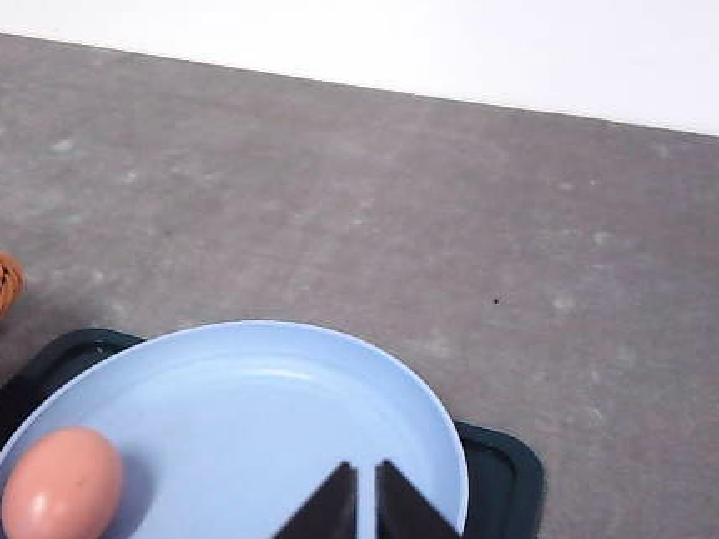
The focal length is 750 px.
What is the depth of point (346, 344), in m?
0.379
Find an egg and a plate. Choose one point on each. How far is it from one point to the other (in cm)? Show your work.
Egg: at (62, 493), depth ≈ 28.9 cm
Plate: at (249, 439), depth ≈ 35.9 cm
Gap in the image plane ≈ 6.1 cm
Depth gap = 35.9 - 28.9 = 7.0 cm
Distance = √(gap in the image plane² + depth gap²) = √(6.1² + 7.0²) = 9.3 cm
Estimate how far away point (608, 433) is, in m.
0.380
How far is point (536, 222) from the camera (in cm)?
53.5
